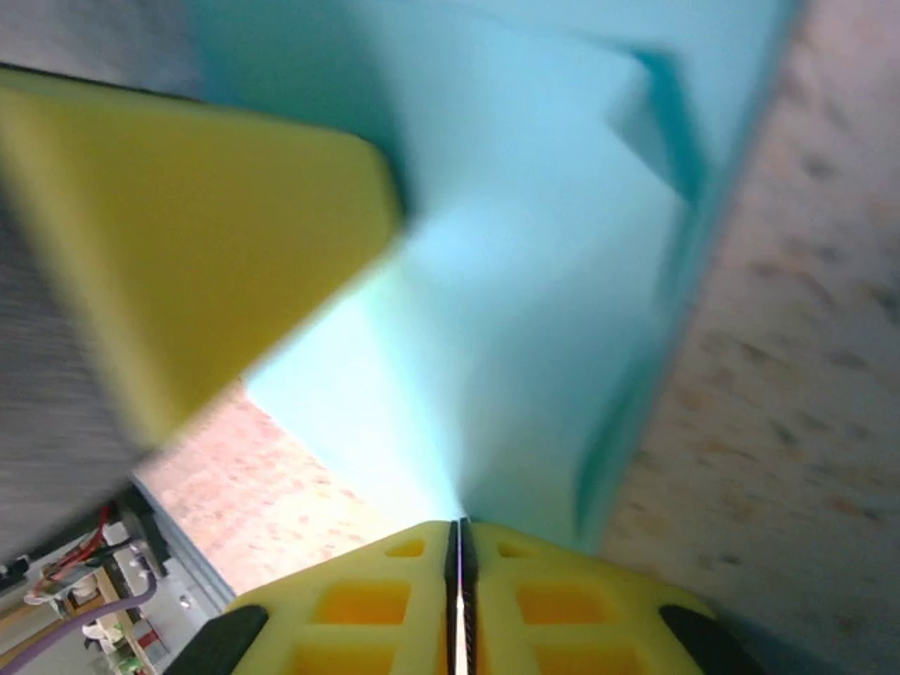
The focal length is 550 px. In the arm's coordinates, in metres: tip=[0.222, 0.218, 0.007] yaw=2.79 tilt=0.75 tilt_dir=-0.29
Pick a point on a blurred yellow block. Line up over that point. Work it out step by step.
Blurred yellow block: pixel (211, 239)
Spot straight below the gripper: (473, 536)
Gap right in the image: about -0.008 m
Gap up in the image: about 0.059 m
Image right, in the arm's axes = (cos(yaw), sin(yaw)) = (cos(2.79), sin(2.79)) = (-0.939, 0.344)
Image up, in the arm's axes = (-sin(yaw), cos(yaw)) = (-0.344, -0.939)
Move = gap right * image right + gap up * image up = -0.008 * (-0.939, 0.344) + 0.059 * (-0.344, -0.939) = (-0.013, -0.058) m
Target = tip + move = (0.222, 0.218) + (-0.013, -0.058) = (0.209, 0.160) m
Length of the move = sqrt((-0.013)^2 + (-0.058)^2) = 0.059 m
Lined up to begin with (within 0.02 m)? 0.059 >= 0.02, so no
